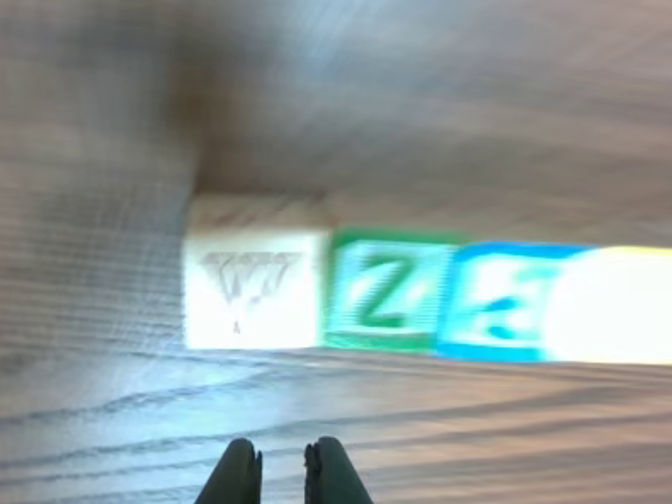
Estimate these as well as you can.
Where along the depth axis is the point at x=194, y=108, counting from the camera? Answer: The depth is 13.5 centimeters.
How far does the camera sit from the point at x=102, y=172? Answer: About 13.5 centimeters.
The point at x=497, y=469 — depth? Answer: I'd estimate 19.0 centimeters.
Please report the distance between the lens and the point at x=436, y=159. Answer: About 15.0 centimeters from the camera.
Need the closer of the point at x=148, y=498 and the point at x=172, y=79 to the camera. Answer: That would be the point at x=172, y=79.
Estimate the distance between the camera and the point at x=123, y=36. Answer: Around 12.7 centimeters.
